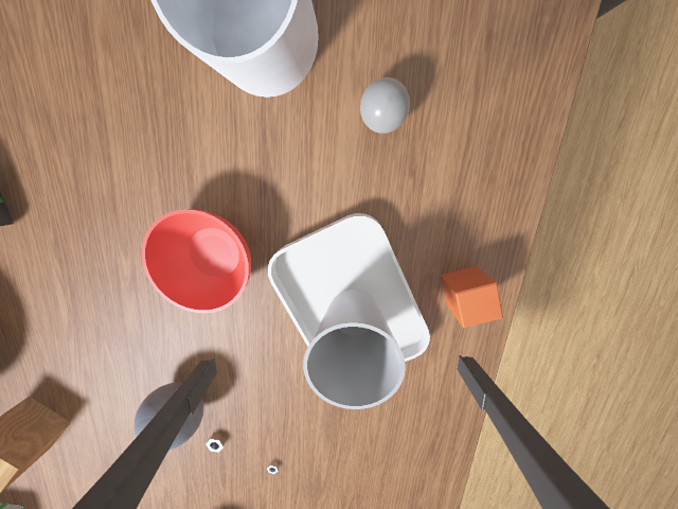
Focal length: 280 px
Q1. How far back from the lens is the tray seen at (343, 270)?
A1. ~287 millimeters

Q2. How far back from the lens is the block seen at (471, 296)?
A2. ~242 millimeters

Q3. How far back from the lens is the cup seen at (354, 354)?
A3. ~277 millimeters

Q4. How far back from the lens is the ball seen at (385, 105)?
A4. ~210 millimeters

